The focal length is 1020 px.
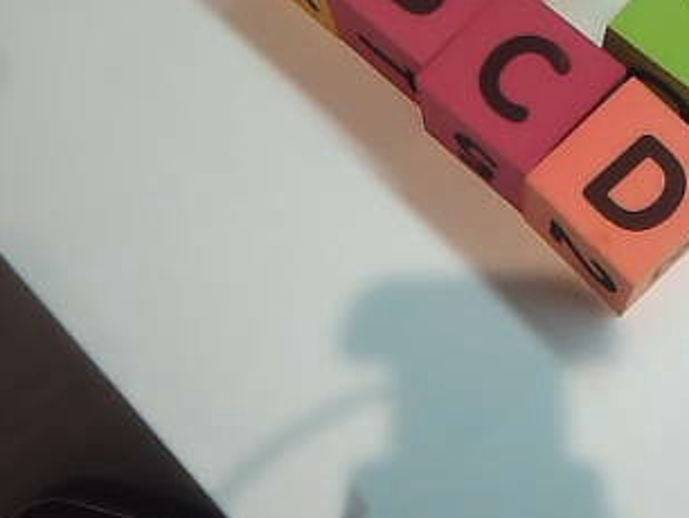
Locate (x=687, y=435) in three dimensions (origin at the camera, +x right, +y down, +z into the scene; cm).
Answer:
(11.7, 6.1, 34.5)

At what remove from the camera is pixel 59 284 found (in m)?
0.392

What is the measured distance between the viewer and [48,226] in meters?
0.398

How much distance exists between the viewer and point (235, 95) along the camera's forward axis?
1.310ft

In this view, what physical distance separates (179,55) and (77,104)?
1.67 inches

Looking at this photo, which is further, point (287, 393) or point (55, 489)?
point (55, 489)

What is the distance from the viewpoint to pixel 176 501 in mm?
1136

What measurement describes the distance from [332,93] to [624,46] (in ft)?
0.382

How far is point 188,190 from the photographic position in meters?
0.393

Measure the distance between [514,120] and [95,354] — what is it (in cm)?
17.2

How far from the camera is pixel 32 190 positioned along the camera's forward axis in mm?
403

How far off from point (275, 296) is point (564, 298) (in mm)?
104

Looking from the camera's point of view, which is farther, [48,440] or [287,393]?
[48,440]

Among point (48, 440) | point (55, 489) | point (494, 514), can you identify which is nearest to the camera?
point (494, 514)

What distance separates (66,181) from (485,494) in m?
0.193

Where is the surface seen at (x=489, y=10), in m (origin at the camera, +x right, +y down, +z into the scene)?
(0.049, -0.084, 0.338)

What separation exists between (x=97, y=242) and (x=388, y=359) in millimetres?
117

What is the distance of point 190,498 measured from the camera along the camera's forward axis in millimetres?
1145

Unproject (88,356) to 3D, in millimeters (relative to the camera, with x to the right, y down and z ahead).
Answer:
(-90, 34, 385)

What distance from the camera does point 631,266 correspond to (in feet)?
1.020

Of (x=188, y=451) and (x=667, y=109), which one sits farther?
(x=188, y=451)

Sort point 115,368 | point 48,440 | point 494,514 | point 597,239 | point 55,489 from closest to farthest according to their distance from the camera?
point 597,239 → point 494,514 → point 115,368 → point 55,489 → point 48,440

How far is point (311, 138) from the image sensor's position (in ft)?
1.282
